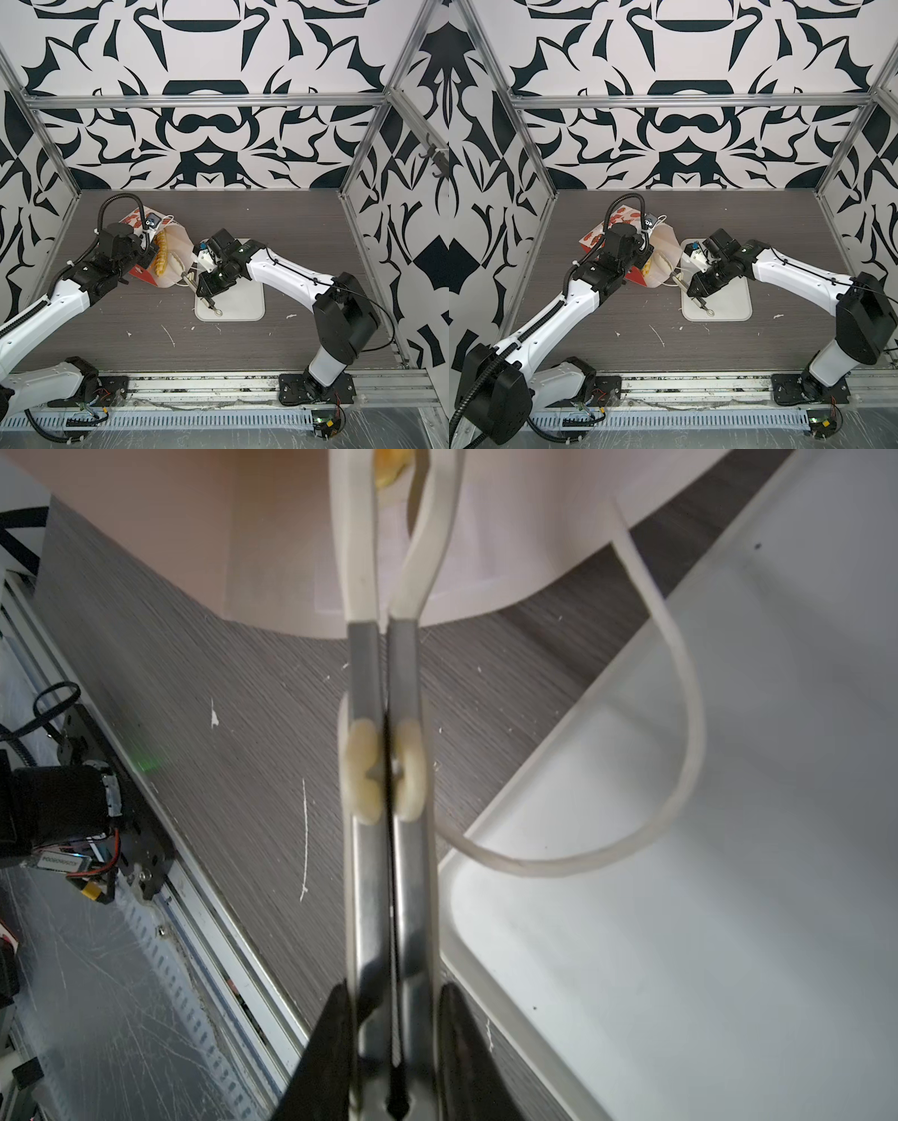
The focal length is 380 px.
State the lateral offset of the white tray @ (755, 914) with respect to the gripper tips. No need to be exact. Write numbers in words.
Answer:
thirteen centimetres right
How far ahead along the tool axis is the white tray @ (755, 914) from the TCP? No need to be exact. Write numbers in words.
Answer:
four centimetres
